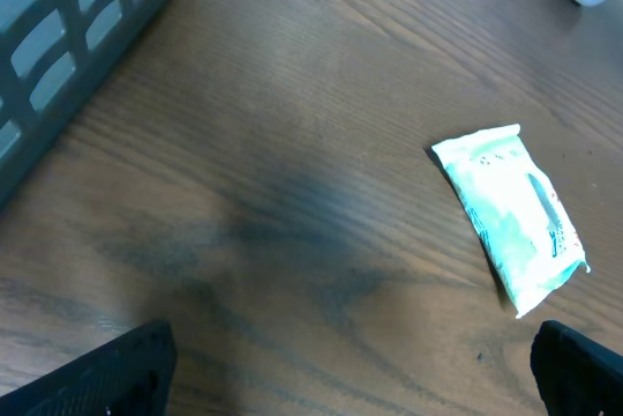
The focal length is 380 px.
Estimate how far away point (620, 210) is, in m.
0.332
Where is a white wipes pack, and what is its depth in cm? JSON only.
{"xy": [511, 202], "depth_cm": 24.5}
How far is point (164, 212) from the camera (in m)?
0.184
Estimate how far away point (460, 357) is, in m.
0.223
